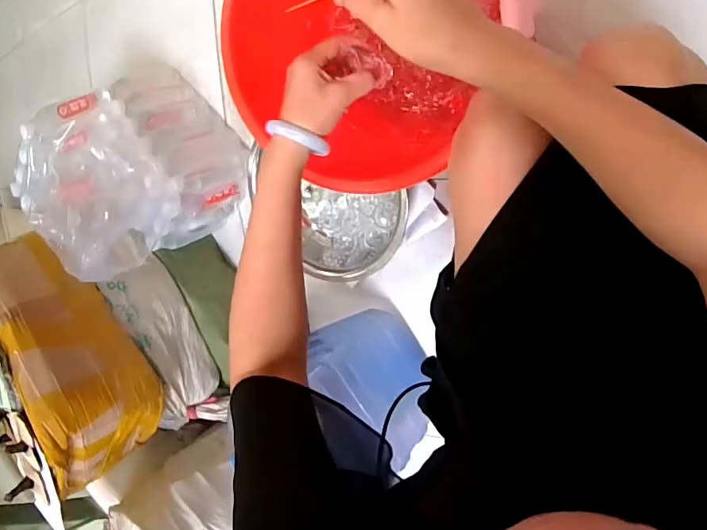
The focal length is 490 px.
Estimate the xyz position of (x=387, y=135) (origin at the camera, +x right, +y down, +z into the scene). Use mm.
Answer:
(43, -168, 619)

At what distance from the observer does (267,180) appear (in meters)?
0.412

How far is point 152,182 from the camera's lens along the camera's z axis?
0.822 meters

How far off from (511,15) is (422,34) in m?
0.174

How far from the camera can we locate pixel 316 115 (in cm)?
39.7

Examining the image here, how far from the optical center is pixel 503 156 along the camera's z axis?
1.079ft

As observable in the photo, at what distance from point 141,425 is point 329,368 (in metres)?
0.415

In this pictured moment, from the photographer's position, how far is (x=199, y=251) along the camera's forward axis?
1.103m

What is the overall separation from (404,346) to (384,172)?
1.272 feet

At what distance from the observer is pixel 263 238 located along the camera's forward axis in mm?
412

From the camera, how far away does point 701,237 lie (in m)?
0.240

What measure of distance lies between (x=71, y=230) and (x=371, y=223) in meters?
0.522

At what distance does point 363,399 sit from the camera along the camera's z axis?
0.753m

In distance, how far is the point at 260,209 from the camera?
0.412 metres

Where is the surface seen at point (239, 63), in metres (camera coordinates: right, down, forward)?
(-0.145, -0.238, 0.545)

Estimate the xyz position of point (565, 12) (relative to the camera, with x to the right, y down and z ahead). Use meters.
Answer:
(0.299, -0.360, 0.584)
